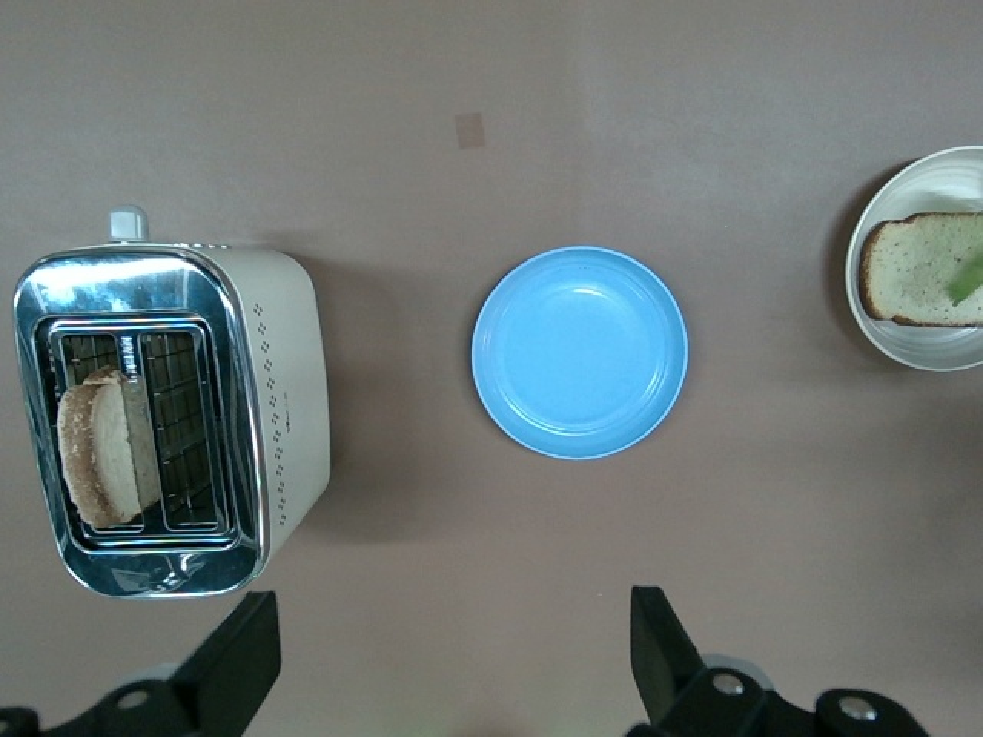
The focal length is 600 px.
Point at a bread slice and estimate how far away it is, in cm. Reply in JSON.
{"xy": [913, 257], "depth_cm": 53.6}
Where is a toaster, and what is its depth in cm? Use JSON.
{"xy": [206, 329], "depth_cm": 38.6}
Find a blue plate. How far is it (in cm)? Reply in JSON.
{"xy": [578, 346], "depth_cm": 56.3}
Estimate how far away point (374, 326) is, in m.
0.569
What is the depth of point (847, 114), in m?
0.531
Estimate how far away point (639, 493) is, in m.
0.600
